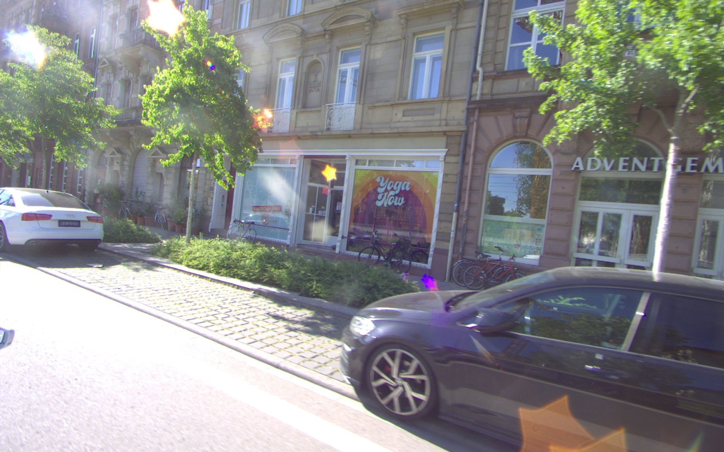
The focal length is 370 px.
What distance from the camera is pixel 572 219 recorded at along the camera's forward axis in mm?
9256

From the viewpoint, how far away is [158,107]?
7957mm

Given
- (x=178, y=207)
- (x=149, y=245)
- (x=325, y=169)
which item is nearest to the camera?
(x=149, y=245)

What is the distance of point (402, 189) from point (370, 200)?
4.01ft

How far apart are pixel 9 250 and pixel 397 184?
10013 millimetres

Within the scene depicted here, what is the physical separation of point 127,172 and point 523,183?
20.6 metres

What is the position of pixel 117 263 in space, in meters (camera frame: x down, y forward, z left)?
(0.60, 8.66, 5.73)

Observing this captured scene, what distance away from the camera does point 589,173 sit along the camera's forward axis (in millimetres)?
9376

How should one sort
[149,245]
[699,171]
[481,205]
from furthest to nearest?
1. [149,245]
2. [481,205]
3. [699,171]

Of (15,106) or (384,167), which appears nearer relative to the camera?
(384,167)

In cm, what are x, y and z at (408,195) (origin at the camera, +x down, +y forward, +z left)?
(-125, 1199, -143)

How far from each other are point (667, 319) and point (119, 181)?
84.4ft

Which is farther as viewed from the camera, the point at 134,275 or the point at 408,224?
the point at 408,224

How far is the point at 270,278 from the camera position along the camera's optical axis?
750 centimetres

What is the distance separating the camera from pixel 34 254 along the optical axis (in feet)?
28.3

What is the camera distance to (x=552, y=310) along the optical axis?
4.00m

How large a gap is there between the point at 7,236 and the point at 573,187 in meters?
13.1

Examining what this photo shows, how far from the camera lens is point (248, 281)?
7670mm

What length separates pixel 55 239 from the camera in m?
8.39

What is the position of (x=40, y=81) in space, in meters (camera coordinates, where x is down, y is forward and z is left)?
(-5.47, 13.72, 11.92)

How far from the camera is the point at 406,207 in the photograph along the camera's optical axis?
39.3 ft

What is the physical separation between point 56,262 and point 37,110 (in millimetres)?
9958

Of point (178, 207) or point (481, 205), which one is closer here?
point (481, 205)
